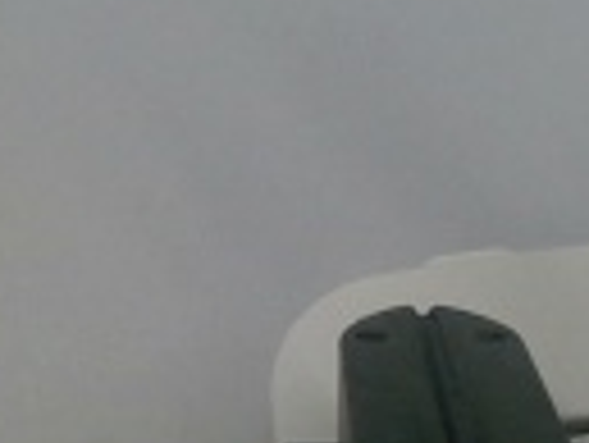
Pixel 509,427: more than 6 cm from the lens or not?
Yes
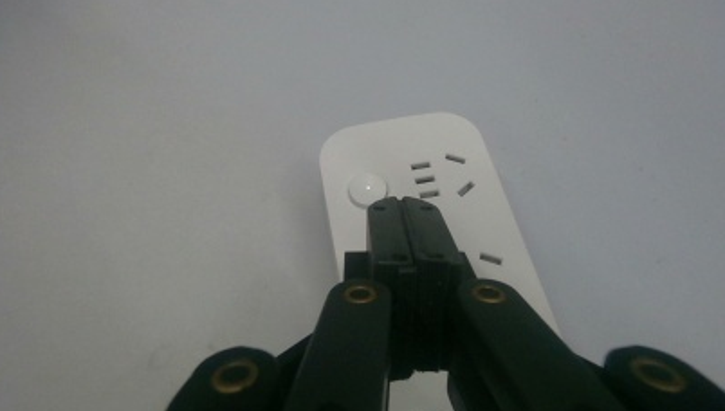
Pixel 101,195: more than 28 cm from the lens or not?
No
